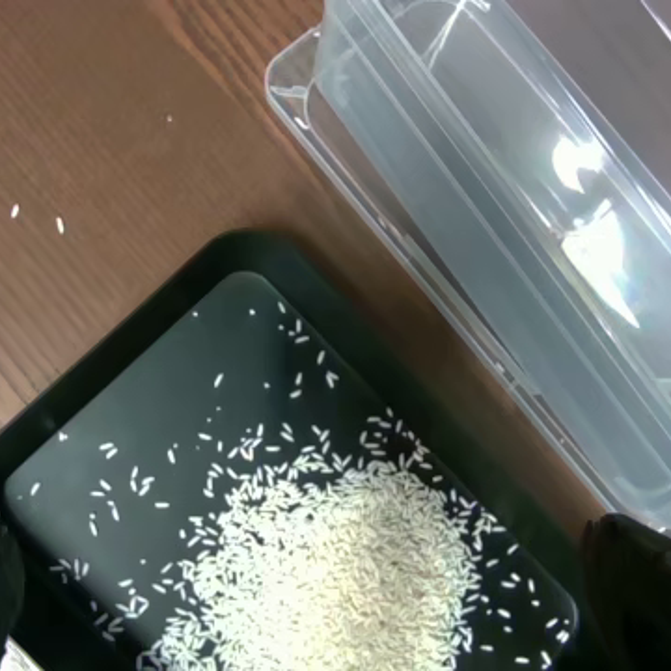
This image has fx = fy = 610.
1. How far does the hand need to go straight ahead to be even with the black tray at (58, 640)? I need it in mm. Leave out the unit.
107
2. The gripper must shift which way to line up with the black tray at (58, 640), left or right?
left
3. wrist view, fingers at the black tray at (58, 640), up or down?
down
